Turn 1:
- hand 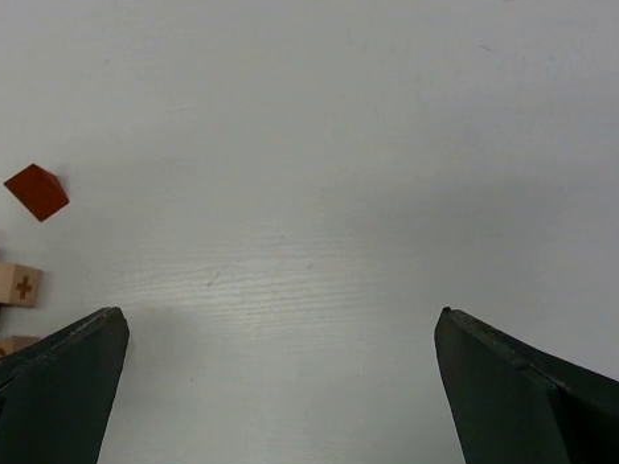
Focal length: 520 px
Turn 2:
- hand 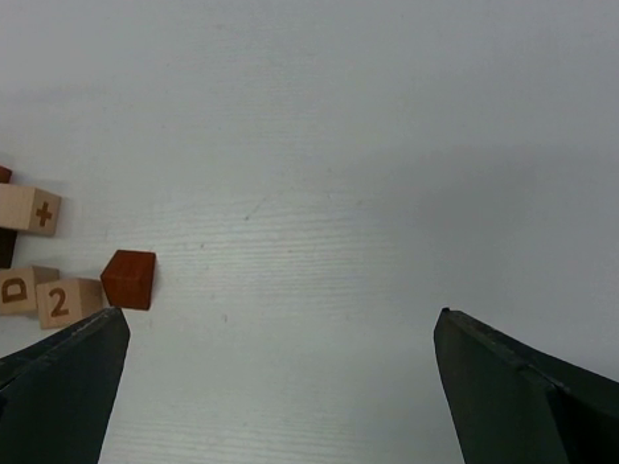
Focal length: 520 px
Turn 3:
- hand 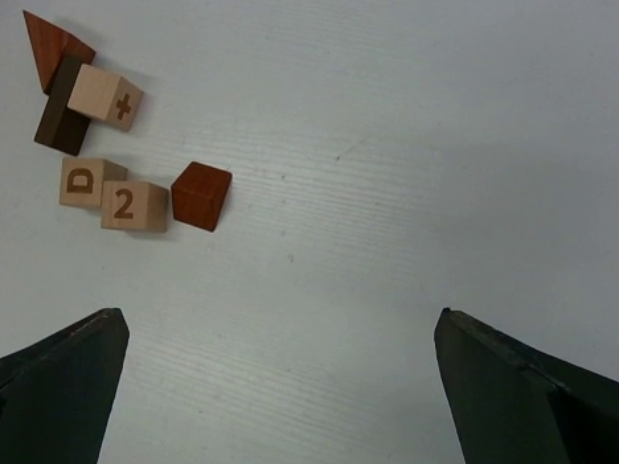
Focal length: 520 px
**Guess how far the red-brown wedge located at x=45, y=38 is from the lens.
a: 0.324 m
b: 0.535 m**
a

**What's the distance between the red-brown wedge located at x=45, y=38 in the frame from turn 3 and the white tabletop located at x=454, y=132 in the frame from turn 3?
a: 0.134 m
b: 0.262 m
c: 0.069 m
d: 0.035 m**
b

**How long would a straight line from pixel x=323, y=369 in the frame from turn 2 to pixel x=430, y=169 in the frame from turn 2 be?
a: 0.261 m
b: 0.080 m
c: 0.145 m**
c

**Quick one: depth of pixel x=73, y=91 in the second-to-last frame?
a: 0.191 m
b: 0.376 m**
b

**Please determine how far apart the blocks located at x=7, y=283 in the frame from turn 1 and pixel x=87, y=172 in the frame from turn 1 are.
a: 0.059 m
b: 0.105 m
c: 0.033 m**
b

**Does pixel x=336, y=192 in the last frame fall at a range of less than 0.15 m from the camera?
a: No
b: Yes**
a

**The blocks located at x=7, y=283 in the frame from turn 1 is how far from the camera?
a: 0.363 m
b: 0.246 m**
a

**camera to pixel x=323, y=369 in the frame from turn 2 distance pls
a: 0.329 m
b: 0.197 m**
a

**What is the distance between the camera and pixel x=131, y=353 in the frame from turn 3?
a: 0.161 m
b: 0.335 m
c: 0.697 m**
b

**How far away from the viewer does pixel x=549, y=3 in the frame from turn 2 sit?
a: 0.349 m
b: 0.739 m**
a

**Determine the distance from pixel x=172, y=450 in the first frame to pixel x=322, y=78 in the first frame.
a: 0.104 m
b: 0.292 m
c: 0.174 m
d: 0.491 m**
b

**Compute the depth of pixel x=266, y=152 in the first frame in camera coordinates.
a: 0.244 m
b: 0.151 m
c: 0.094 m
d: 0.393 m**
d

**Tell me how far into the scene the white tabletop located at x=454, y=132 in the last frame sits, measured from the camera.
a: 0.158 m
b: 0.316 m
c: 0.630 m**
b

